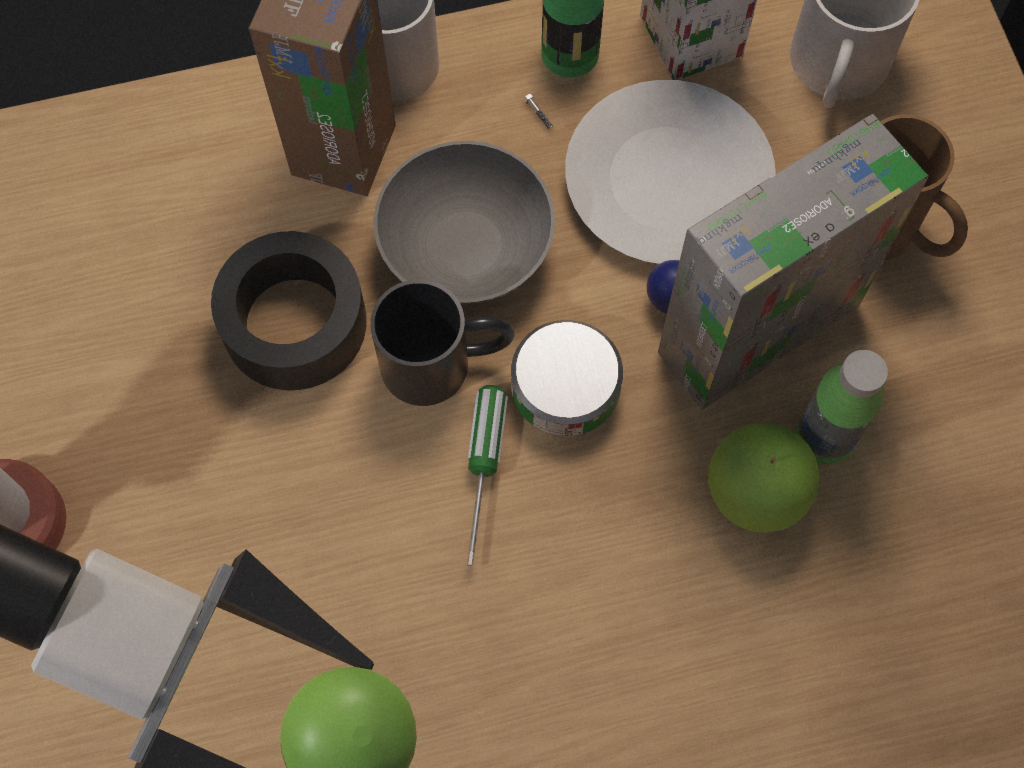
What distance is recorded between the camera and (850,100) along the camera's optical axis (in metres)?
1.217

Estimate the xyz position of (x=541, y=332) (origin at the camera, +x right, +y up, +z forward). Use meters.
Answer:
(0.022, 0.039, 1.104)

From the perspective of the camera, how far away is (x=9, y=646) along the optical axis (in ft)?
3.456

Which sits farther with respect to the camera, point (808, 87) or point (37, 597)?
point (808, 87)

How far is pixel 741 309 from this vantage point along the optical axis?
3.105 ft

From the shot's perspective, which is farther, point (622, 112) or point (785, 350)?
point (622, 112)

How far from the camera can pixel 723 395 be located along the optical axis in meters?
1.119

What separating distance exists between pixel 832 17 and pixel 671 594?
1.524 ft

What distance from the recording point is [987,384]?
3.691 ft

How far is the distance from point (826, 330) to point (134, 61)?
55.58 inches

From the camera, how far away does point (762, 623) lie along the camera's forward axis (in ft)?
3.471

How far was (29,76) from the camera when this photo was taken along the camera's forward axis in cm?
219.1

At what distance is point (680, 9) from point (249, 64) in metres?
0.367

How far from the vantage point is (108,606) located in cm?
67.6

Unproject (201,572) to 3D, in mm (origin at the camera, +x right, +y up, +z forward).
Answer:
(-229, -139, 1073)

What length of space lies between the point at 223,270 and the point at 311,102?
146 mm

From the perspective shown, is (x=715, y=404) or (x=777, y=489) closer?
(x=777, y=489)
